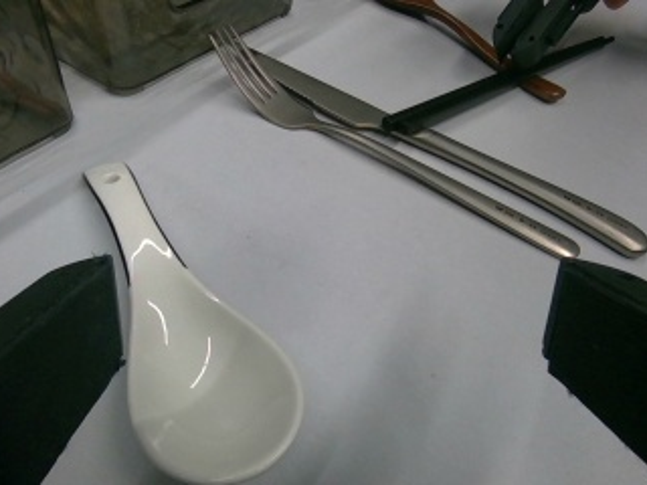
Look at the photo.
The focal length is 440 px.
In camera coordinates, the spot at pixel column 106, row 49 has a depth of 19.2 cm.
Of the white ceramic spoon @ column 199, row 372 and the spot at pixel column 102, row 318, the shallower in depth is the spot at pixel column 102, row 318.
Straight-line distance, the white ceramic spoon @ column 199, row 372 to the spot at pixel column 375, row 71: 20.8 cm.
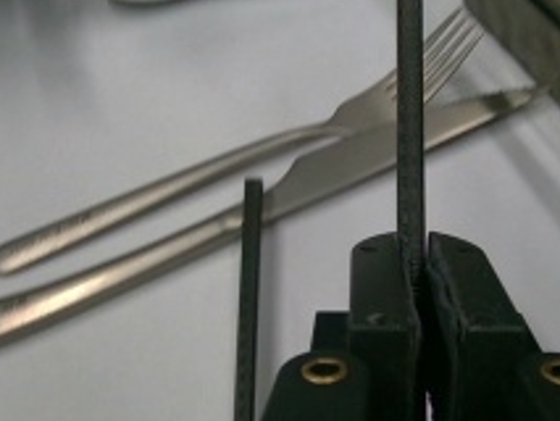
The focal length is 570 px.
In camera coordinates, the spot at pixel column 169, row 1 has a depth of 29.4 cm.
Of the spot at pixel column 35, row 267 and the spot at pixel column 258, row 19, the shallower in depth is the spot at pixel column 35, row 267.
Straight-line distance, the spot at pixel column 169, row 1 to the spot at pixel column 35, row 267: 15.3 cm.
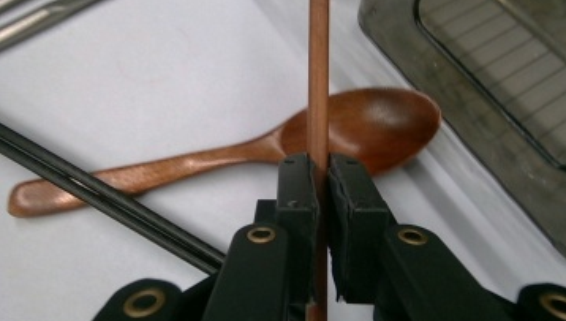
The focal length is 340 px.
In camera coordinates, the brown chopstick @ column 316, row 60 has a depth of 9.1 cm.
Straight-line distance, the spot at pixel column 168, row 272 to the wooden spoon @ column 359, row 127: 9.8 cm.
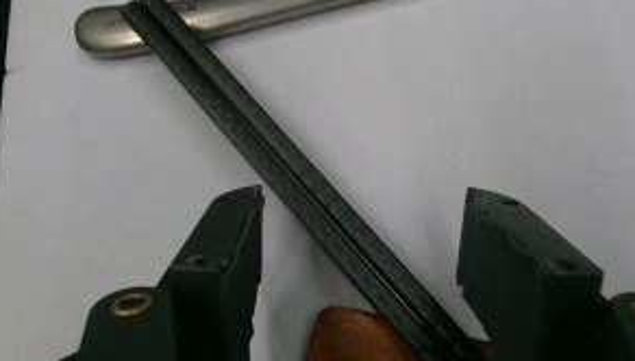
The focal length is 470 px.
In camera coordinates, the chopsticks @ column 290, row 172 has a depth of 11.7 cm.
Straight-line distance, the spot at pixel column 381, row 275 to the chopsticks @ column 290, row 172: 3.3 cm.
